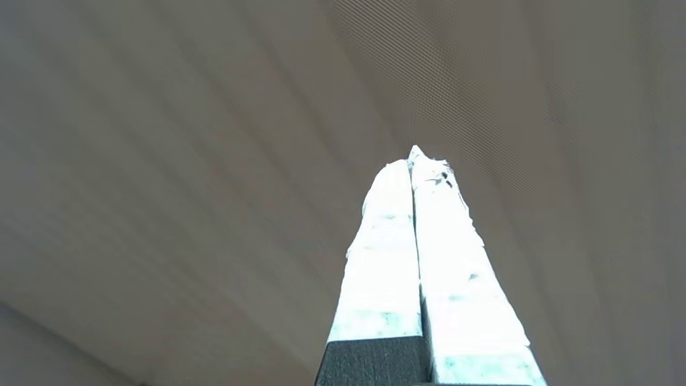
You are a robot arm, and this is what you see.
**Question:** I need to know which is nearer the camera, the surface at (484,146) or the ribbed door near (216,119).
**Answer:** surface at (484,146)

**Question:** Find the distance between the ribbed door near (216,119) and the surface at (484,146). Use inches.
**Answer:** 8.4

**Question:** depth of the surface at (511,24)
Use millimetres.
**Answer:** 225

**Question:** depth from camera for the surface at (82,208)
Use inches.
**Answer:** 21.4

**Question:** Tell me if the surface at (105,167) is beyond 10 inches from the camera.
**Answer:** Yep.

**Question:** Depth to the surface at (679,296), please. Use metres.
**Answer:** 0.319

